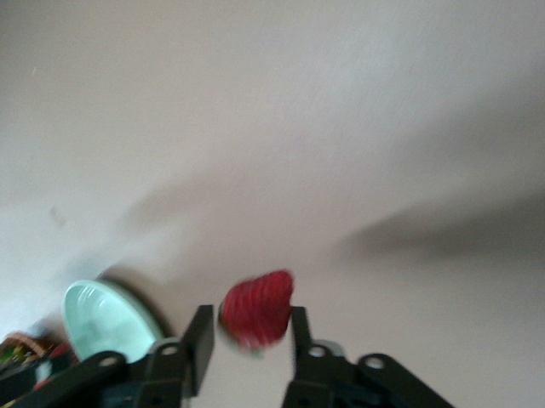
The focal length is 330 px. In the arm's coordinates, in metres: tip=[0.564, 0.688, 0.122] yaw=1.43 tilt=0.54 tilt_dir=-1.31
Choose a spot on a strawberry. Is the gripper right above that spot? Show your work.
Strawberry: pixel (256, 309)
Spot straight below the gripper: (332, 238)
Offset right in the picture ≈ 0.010 m (measured in the arm's xy plane; from this camera angle, the point appears left of the landing spot)
Offset up in the picture ≈ 0.022 m (measured in the arm's xy plane; from this camera angle, the point appears below the landing spot)
Picture right, in the arm's axes = (cos(yaw), sin(yaw)) = (cos(1.43), sin(1.43)) = (0.140, 0.990)
Picture up, in the arm's axes = (-sin(yaw), cos(yaw)) = (-0.990, 0.140)
Move = offset right * picture right + offset up * picture up = 0.010 * (0.140, 0.990) + 0.022 * (-0.990, 0.140) = (-0.020, 0.013) m
New position = tip + move = (0.564, 0.688) + (-0.020, 0.013) = (0.544, 0.701) m
Length of the move = sqrt((-0.020)^2 + 0.013^2) = 0.024 m
Lined up (within 0.02 m)? 0.024 >= 0.02, so no
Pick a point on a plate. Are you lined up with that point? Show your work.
Plate: pixel (106, 319)
Spot straight below the gripper: (332, 238)
Offset right in the picture ≈ -0.325 m
Offset up in the picture ≈ -0.192 m
Picture right, in the arm's axes = (cos(yaw), sin(yaw)) = (cos(1.43), sin(1.43)) = (0.140, 0.990)
Picture up, in the arm's axes = (-sin(yaw), cos(yaw)) = (-0.990, 0.140)
Move = offset right * picture right + offset up * picture up = -0.325 * (0.140, 0.990) + (-0.192) * (-0.990, 0.140) = (0.145, -0.349) m
New position = tip + move = (0.564, 0.688) + (0.145, -0.349) = (0.709, 0.339) m
Length of the move = sqrt(0.145^2 + (-0.349)^2) = 0.378 m
Lined up (within 0.02 m)? 0.378 >= 0.02, so no
